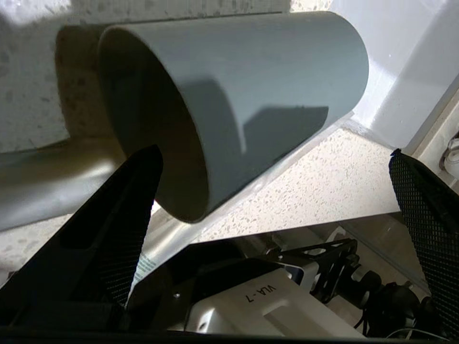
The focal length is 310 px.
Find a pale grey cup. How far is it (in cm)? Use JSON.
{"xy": [226, 86], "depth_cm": 9.5}
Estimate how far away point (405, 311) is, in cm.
60.7
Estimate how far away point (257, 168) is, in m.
0.12
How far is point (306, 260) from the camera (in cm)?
57.2
